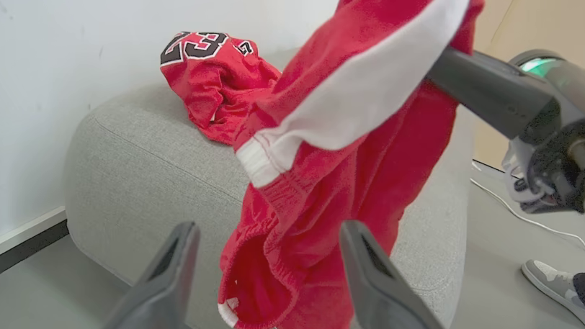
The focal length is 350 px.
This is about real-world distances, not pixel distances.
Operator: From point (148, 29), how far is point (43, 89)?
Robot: ~23.8 cm
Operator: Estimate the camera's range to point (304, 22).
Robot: ~135.6 cm
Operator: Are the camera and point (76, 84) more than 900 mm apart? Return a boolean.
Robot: False
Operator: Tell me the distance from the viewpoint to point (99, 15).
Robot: ~57.2 cm
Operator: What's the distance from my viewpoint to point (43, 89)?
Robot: ~52.6 cm
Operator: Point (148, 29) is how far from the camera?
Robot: ~68.2 cm
